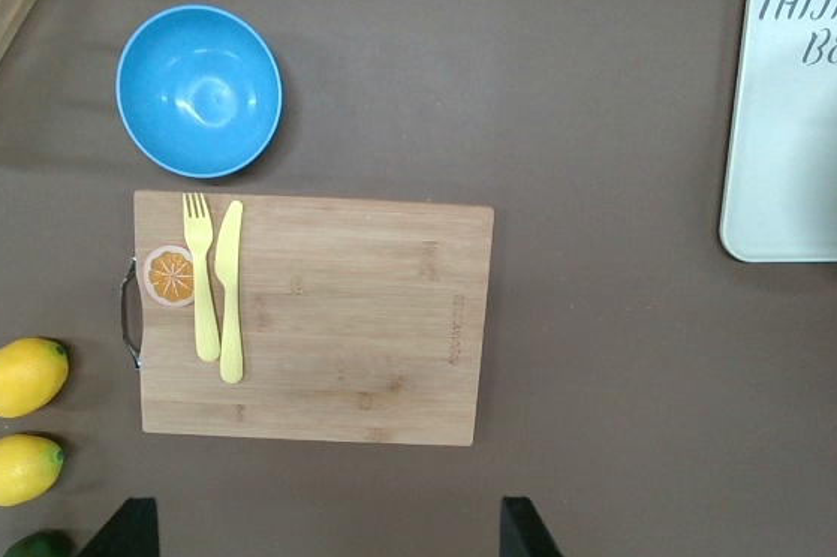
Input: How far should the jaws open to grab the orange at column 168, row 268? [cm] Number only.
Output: 4.5
